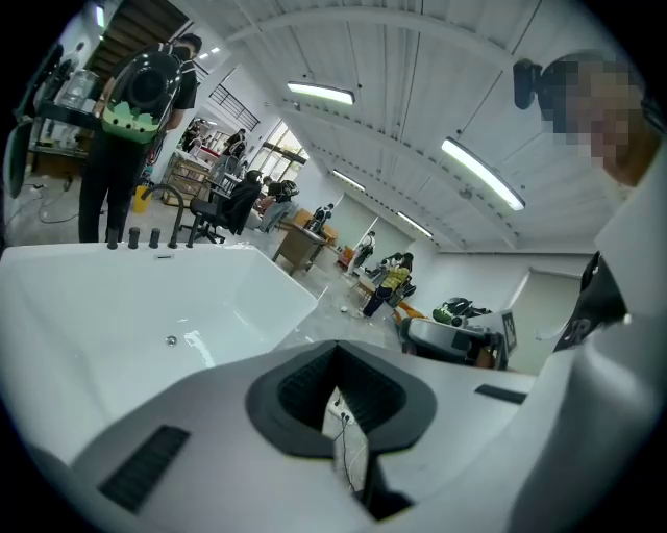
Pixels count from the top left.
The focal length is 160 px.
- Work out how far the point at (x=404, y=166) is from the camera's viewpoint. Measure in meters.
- 2.632 m
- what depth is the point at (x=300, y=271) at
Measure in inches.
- 117.8 in
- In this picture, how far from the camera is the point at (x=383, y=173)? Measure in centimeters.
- 341.3 cm
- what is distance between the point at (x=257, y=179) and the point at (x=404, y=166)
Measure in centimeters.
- 264.1 cm
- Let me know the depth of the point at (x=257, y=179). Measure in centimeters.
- 171.3 cm
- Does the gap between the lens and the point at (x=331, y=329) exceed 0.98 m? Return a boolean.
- true
